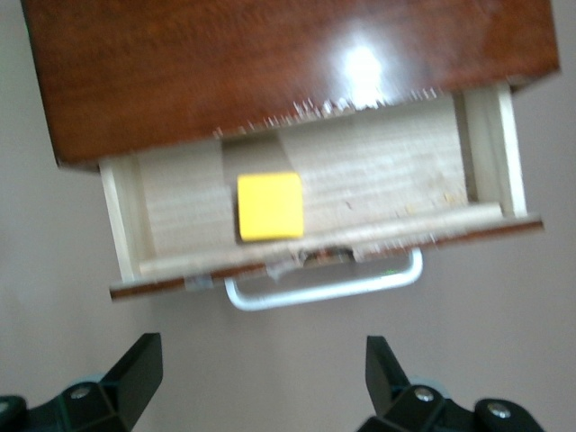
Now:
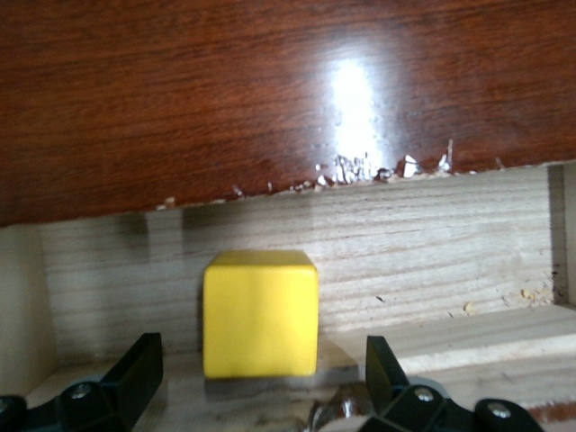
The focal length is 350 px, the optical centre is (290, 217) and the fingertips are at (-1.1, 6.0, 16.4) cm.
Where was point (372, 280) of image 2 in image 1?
[342, 194]
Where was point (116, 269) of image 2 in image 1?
[186, 195]
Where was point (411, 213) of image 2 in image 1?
[364, 148]
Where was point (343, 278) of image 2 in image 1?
[324, 193]
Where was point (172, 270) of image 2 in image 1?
[218, 193]
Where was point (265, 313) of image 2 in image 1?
[272, 199]
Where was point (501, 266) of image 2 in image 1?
[429, 180]
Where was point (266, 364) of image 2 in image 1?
[274, 228]
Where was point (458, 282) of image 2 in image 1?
[400, 192]
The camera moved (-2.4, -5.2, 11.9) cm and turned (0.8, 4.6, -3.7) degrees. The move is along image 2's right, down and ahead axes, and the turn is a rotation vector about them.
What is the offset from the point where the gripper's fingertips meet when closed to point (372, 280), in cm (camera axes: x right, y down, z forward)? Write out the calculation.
Match in image 1: (342, 194)
Lens distortion: small
Corrected for the turn = (342, 194) rotated by (-0.8, -4.6, 3.7) degrees = (315, 202)
Disparity in y = 202 − 280 = -78 px
Pixels from centre = 202 − 217 = -15 px
Depth = (focal length × move down − pixels from centre × move ahead) / disparity = (350 × (-5.2) − (-15) × 11.9) / (-78) = (-1820 − (-178.5)) / (-78) = -1641.5 / (-78) = 21.0 cm
Right of the camera = (x − centre x) × depth / focal length = (372 − 290) × 21.0 / 350 = 4.9 cm
Down from the camera = (y − centre y) × depth / focal length = (280 − 217) × 21.0 / 350 = 3.8 cm
Offset = (right, down, depth) − fingertips = (4.9, 3.8, 21.0) − (-1.1, 6.0, 16.4) = (6.0, -2.2, 4.6) cm
Between the fingers? no
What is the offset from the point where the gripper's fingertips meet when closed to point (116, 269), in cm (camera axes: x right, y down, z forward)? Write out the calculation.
Match in image 1: (186, 195)
Lens distortion: small
Corrected for the turn = (186, 195) rotated by (-0.8, -4.6, 3.7) degrees = (156, 192)
Disparity in y = 192 − 269 = -77 px
Pixels from centre = 192 − 217 = -25 px
Depth = (focal length × move down − pixels from centre × move ahead) / disparity = (350 × (-5.2) − (-25) × 11.9) / (-77) = (-1820 − (-297.5)) / (-77) = -1522.5 / (-77) = 19.8 cm
Right of the camera = (x − centre x) × depth / focal length = (116 − 290) × 19.8 / 350 = -9.8 cm
Down from the camera = (y − centre y) × depth / focal length = (269 − 217) × 19.8 / 350 = 2.9 cm
Offset = (right, down, depth) − fingertips = (-9.8, 2.9, 19.8) − (-1.1, 6.0, 16.4) = (-8.7, -3.1, 3.4) cm
Between the fingers? no
